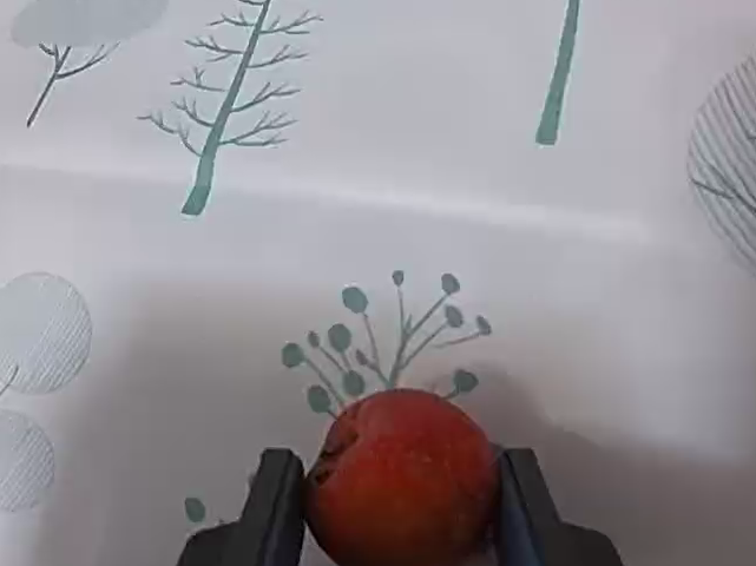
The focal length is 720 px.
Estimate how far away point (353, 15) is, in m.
0.176
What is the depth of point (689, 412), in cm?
12.3
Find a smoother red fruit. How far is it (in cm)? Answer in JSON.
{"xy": [405, 486], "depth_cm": 10.7}
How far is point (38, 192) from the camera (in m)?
0.192
